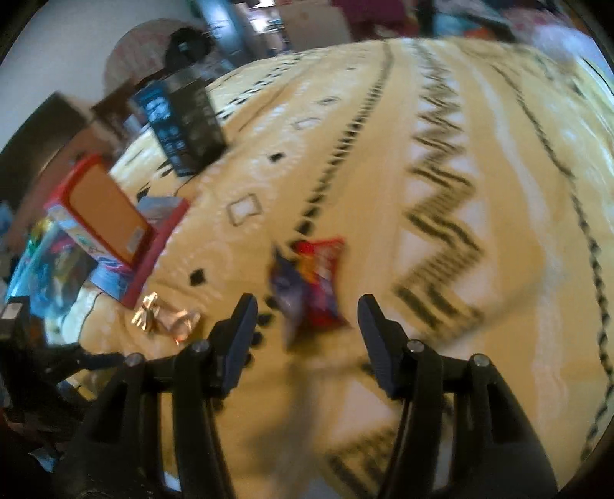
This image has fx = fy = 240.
Query: From the camera, how far is the gold wrapper at <165, 319>?
1) 471 mm 2) 217 mm 3) 100 mm
Result: 2) 217 mm
Query: From the camera, how far is the spot at <145, 237>?
1) 276 mm 2) 601 mm
Result: 1) 276 mm
Query: From the camera, how far is the spot at <180, 124>?
1) 155 mm 2) 293 mm
Result: 2) 293 mm
Query: From the camera, how far is the spot at <291, 66>?
1) 692 mm 2) 1334 mm
Result: 1) 692 mm
Query: From the camera, how far is the spot at <332, 437>?
1) 113 mm 2) 73 mm
Result: 1) 113 mm
